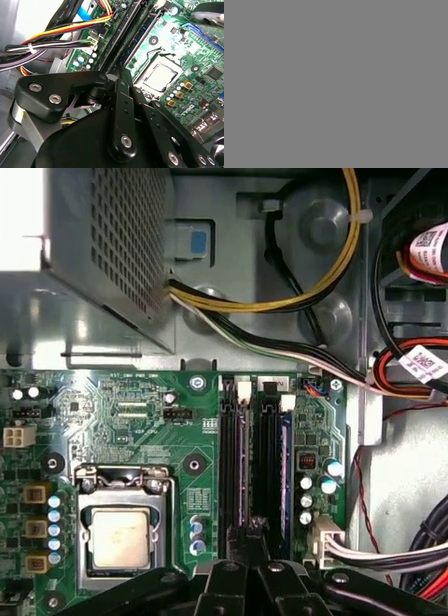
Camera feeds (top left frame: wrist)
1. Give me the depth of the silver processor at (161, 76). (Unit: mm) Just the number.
194
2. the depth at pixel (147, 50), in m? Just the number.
0.180
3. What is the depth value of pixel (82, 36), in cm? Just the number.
17.1
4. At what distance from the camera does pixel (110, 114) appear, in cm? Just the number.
8.5
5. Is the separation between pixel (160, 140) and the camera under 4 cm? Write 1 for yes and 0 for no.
0
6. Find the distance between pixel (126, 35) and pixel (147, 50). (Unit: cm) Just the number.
3.5
